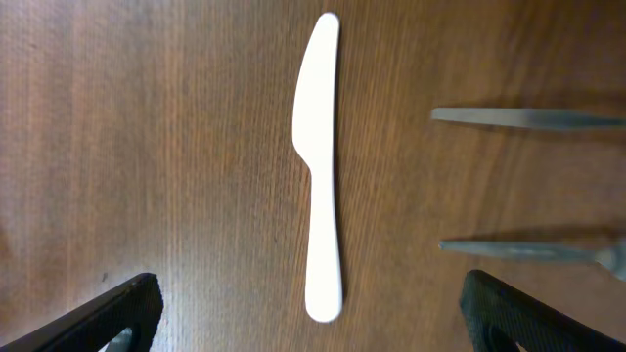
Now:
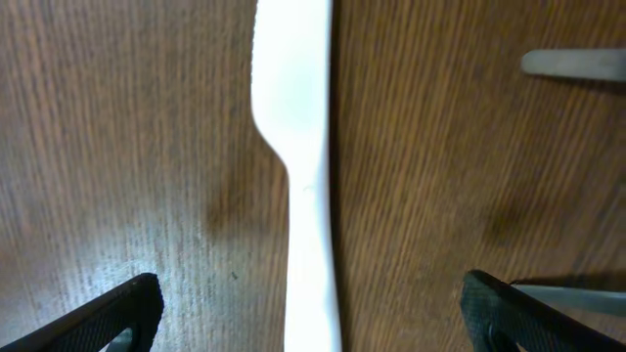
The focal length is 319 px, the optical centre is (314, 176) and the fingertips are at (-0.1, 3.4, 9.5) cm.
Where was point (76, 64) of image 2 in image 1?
[196, 114]
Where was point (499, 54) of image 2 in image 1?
[420, 109]
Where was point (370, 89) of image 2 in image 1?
[354, 127]
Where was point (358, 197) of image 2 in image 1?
[349, 187]
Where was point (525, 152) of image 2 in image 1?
[439, 161]
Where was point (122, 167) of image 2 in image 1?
[213, 172]
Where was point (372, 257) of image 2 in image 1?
[358, 226]
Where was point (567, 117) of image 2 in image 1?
[459, 142]
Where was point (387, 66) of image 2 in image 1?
[363, 115]
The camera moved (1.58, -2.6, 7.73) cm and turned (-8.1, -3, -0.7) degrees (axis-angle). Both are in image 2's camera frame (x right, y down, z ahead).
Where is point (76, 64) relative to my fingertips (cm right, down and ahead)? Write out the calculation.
Same point in image 1: (196, 114)
Lens distortion: small
Without the rotation = (196, 114) rotated by (8.1, 3, 0.7) degrees = (212, 66)
Shift in x = 212 − 76 = 136 px
Pixels from centre = 212 − 314 = -102 px
Depth = (focal length × move right − pixels from centre × move ahead) / shift = (319 × 1.58 − (-102) × 7.73) / 136 = (504.02 − (-788.46)) / 136 = 1292.48 / 136 = 9.5 cm
Right of the camera = (x − centre x) × depth / focal length = (76 − 314) × 9.5 / 319 = -7.1 cm
Down from the camera = (y − centre y) × depth / focal length = (64 − 176) × 9.5 / 319 = -3.3 cm
Offset = (right, down, depth) − fingertips = (-7.1, -3.3, 9.5) − (-0.1, 3.4, 9.5) = (-7.0, -6.7, 0.0) cm
Would closing now pinch that exact spot? no
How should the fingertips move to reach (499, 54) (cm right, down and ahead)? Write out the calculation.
Same point in image 1: (420, 109)
Lens distortion: small
Without the rotation = (420, 109) rotated by (8.1, 3, 0.7) degrees = (445, 60)
Shift in x = 445 − 499 = -54 px
Pixels from centre = 445 − 314 = 131 px
Depth = (focal length × move right − pixels from centre × move ahead) / shift = (319 × 1.58 − 131 × 7.73) / (-54) = (504.02 − 1012.63) / (-54) = -508.61 / (-54) = 9.4 cm
Right of the camera = (x − centre x) × depth / focal length = (499 − 314) × 9.4 / 319 = 5.5 cm
Down from the camera = (y − centre y) × depth / focal length = (54 − 176) × 9.4 / 319 = -3.6 cm
Offset = (right, down, depth) − fingertips = (5.5, -3.6, 9.4) − (-0.1, 3.4, 9.5) = (5.6, -7.0, -0.1) cm
Would closing now pinch that exact spot? no
